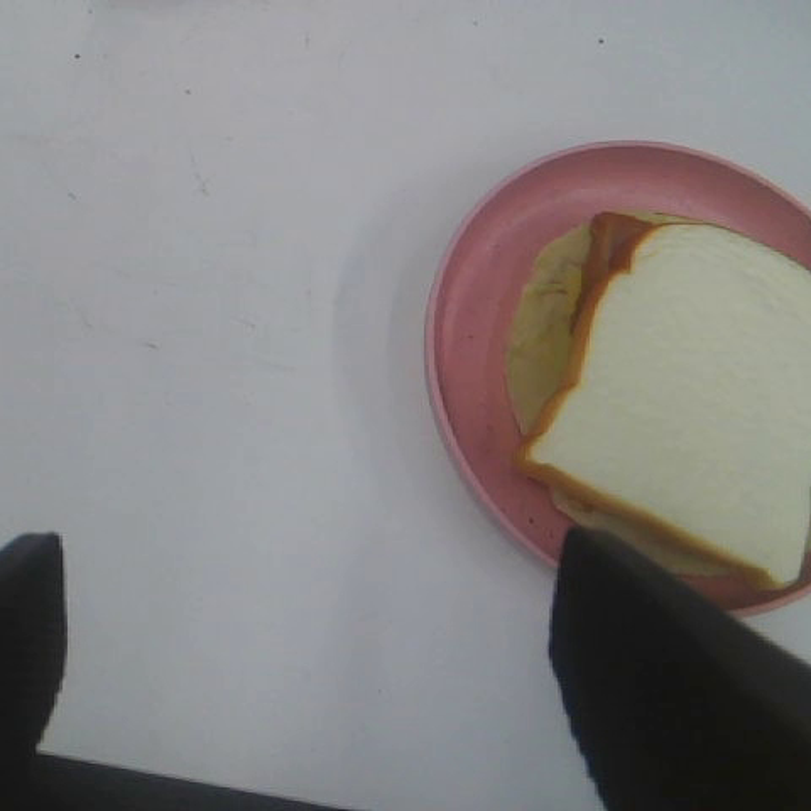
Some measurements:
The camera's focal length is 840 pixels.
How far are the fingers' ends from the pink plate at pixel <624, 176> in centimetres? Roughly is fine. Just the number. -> 33
